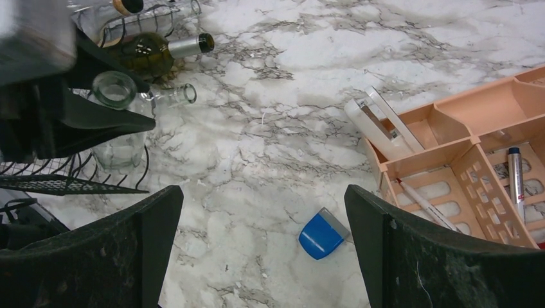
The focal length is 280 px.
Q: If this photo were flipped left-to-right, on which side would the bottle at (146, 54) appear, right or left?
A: Right
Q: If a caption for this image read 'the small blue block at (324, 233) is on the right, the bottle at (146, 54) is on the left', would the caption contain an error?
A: No
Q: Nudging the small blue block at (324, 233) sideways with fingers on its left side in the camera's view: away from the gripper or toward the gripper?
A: Away from the gripper
